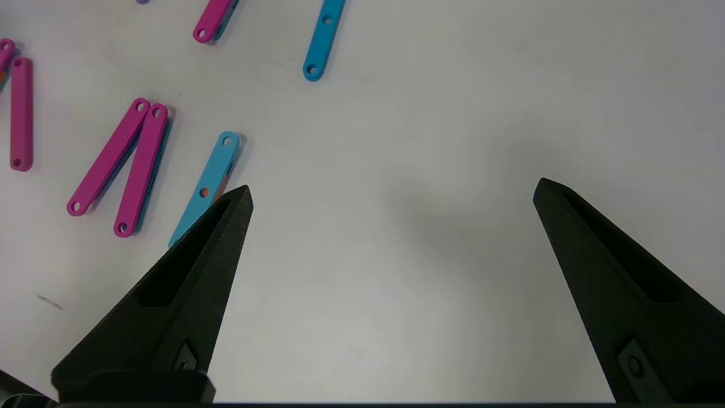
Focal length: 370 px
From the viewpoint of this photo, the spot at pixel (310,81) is 33.9 cm away.
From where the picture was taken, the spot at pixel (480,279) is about 28.6 cm away.
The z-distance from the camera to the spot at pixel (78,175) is 36.3 cm.
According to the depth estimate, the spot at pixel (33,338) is 34.2 cm from the camera.
